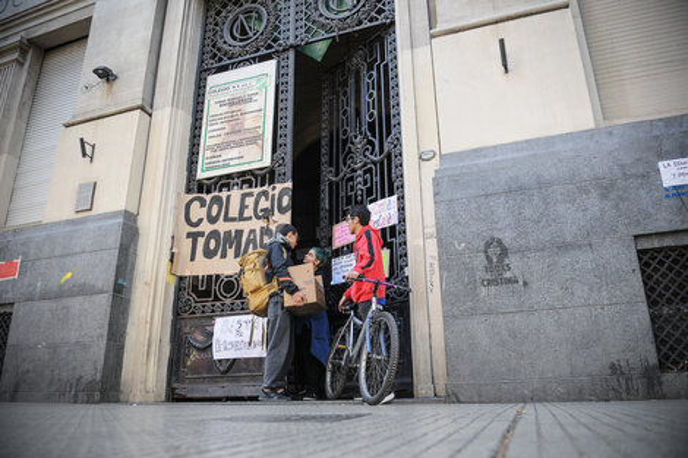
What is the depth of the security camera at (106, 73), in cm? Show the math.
Edges: (96, 66), (113, 81)
Physical span ~ 36.3 cm
Apparent span = sqrt((113 - 96)**2 + (81 - 66)**2) = 23 px
Focal length ~ 470 px
Depth = focal length * physical span / apparent span = 470 * 36.3 / 23 = 741.8 cm
